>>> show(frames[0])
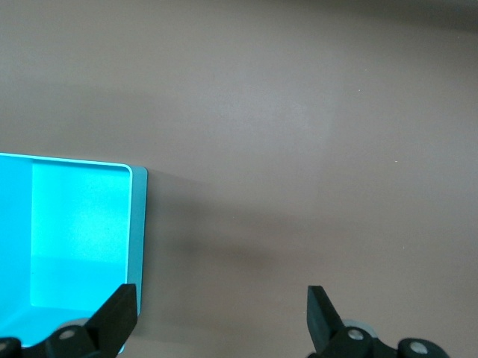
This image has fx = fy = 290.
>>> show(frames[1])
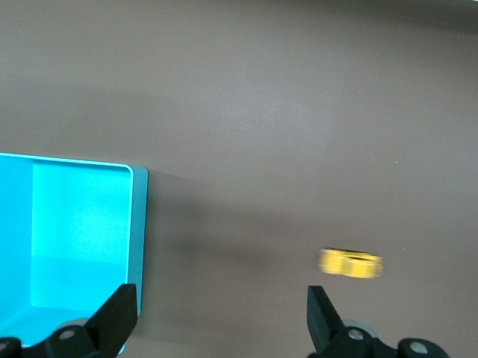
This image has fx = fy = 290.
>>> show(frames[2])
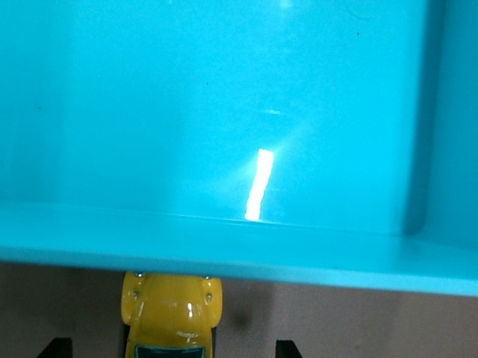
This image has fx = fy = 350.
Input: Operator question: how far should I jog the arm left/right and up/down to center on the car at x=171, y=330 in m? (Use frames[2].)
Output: left by 0.000 and up by 0.016
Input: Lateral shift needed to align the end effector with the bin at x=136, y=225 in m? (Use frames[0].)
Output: left by 0.174
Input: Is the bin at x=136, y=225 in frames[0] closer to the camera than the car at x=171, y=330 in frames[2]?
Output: no
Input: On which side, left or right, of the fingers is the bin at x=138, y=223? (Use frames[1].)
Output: left
